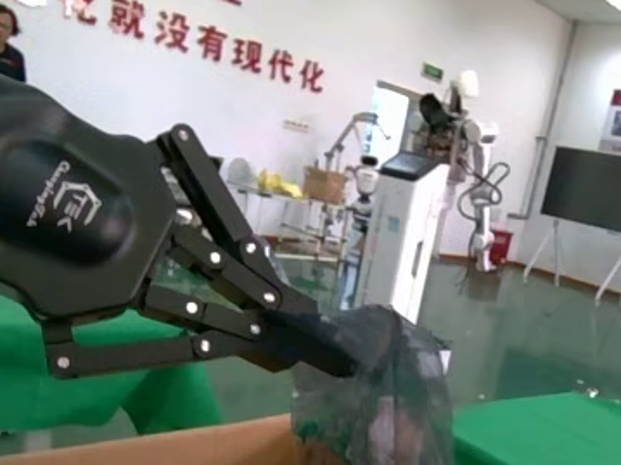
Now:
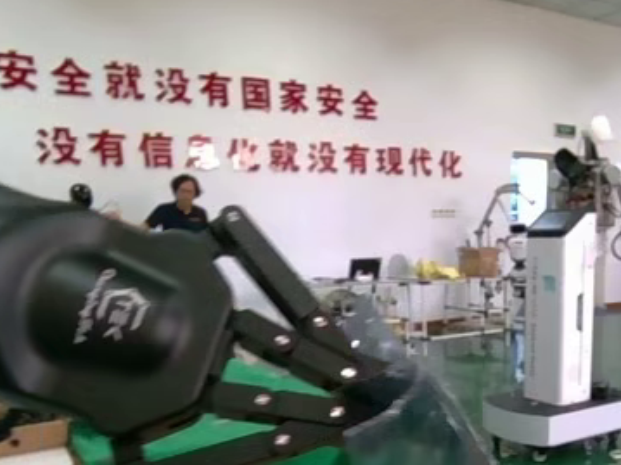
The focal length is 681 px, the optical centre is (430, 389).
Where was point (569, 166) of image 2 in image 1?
[433, 113]
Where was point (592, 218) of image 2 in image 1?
[445, 170]
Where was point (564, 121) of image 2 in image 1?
[433, 63]
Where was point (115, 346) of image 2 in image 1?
[65, 236]
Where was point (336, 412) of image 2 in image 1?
[254, 329]
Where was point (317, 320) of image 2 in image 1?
[249, 246]
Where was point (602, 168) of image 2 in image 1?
[463, 123]
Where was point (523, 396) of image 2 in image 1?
hidden
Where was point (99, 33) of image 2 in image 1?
out of view
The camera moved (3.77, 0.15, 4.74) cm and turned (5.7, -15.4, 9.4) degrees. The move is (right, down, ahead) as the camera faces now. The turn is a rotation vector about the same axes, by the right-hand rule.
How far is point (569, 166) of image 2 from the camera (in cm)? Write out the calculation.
In image 1: (433, 113)
Lens distortion: small
Without the rotation = (433, 113) rotated by (-5.7, 15.4, -9.4) degrees = (576, 171)
Parallax in x = 576 - 569 = 7 px, too small to triangulate
Estimated depth ≈ 326.6 cm
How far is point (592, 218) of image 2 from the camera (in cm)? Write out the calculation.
In image 1: (445, 170)
Lens distortion: small
Without the rotation = (445, 170) rotated by (-5.7, 15.4, -9.4) degrees = (598, 222)
Parallax in x = 598 - 592 = 6 px, too small to triangulate
Estimated depth ≈ 309.4 cm
